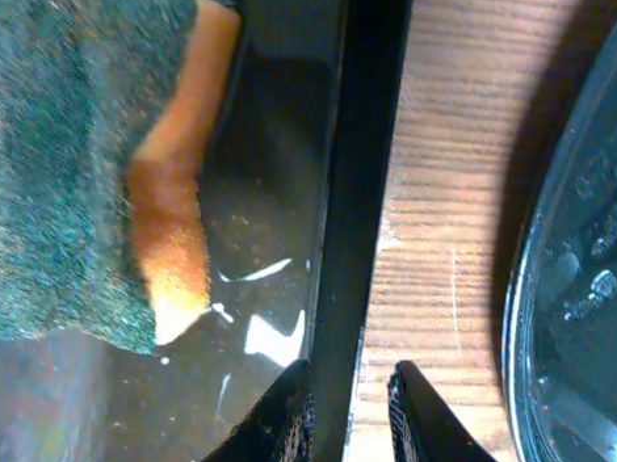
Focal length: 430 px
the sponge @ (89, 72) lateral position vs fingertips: 7 centimetres to the left
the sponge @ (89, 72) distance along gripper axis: 4 centimetres
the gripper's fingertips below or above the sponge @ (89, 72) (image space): below
